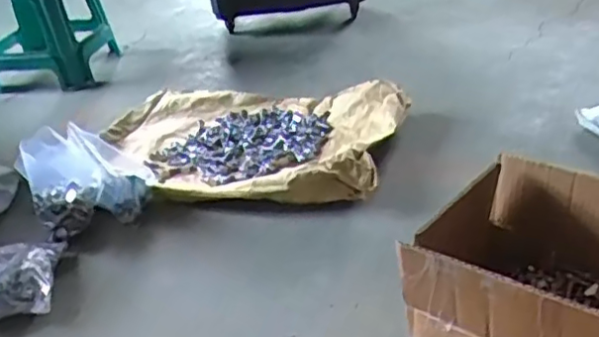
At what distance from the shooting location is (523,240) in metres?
0.864

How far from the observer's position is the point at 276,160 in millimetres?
1391

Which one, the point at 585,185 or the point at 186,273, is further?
the point at 186,273

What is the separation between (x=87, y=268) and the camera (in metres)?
1.175

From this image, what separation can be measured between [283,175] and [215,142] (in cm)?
33.5

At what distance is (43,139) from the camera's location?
123.7 cm

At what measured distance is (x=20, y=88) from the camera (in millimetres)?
2002

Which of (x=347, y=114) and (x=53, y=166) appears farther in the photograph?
(x=347, y=114)

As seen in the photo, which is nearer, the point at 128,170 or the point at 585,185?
the point at 585,185

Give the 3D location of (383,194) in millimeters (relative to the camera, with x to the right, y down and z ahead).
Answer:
(165, 51, 1236)

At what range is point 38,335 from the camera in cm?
103.5

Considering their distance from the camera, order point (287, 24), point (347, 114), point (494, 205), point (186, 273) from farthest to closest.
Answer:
point (287, 24)
point (347, 114)
point (186, 273)
point (494, 205)

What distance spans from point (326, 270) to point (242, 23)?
1253 mm

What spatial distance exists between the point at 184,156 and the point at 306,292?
586 mm

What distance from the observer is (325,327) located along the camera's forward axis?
96.5 centimetres

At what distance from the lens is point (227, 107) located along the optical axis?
169.3 cm

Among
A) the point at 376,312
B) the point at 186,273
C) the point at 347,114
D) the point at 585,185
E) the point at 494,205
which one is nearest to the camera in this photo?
the point at 585,185

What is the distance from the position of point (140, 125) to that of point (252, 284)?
2.531ft

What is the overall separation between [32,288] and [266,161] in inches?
21.17

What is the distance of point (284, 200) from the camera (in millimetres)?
1248

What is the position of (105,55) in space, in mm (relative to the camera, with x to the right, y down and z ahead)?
(-645, -376, 2145)

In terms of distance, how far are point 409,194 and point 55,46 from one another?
124.0 centimetres

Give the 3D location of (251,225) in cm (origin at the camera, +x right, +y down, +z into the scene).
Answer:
(-9.4, 11.3, 125.7)
